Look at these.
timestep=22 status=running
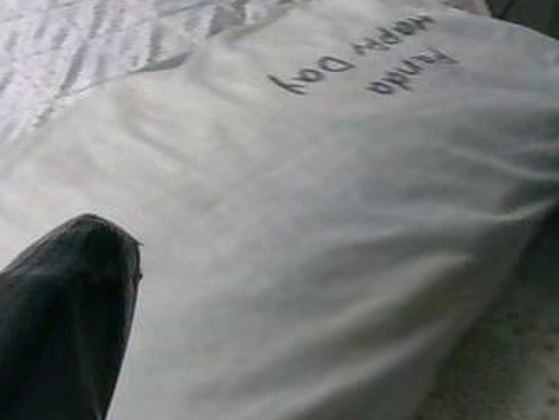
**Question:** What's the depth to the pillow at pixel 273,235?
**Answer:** Approximately 36.4 cm.

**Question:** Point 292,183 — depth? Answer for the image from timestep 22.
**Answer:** 38.8 cm or so.

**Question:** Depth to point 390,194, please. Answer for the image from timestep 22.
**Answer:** I'd estimate 40.2 cm.

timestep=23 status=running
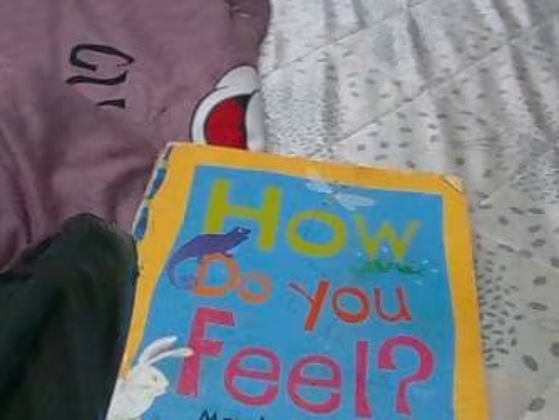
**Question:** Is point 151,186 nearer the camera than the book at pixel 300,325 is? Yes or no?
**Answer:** no

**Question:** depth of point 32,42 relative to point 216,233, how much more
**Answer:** 15.7 cm, approximately.

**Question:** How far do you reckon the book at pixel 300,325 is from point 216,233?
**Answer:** Roughly 6.8 cm in a straight line.

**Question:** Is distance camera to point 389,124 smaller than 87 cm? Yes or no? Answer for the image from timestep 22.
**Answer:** yes

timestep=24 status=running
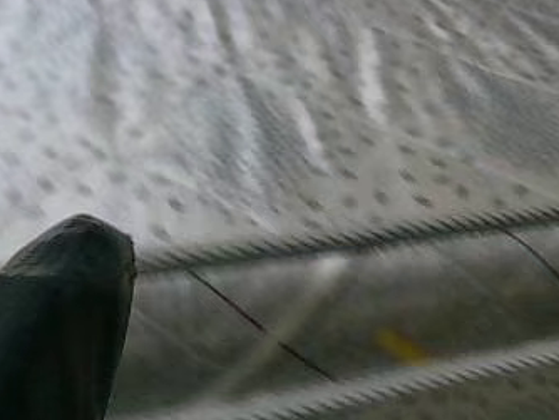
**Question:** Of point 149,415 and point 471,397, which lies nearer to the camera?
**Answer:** Point 149,415 is closer to the camera.

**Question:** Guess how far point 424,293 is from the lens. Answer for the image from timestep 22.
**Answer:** 38.5 cm, roughly.

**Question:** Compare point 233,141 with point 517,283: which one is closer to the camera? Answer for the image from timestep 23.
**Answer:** Point 517,283 is nearer the lens.

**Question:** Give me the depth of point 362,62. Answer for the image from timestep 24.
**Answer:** Approximately 40.6 cm.

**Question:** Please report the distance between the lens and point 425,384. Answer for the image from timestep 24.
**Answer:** It's roughly 31.3 cm from the lens.

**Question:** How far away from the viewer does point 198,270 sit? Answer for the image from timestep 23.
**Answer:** The camera is 31.9 cm from point 198,270.

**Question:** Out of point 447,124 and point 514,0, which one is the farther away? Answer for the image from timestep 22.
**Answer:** That's point 514,0.

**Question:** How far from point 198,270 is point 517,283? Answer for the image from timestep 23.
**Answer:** Around 15.8 cm.

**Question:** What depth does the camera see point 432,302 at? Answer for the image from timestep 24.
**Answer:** Maybe 29.9 cm.

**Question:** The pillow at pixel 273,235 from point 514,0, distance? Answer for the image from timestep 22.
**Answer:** Close to 58.3 cm.

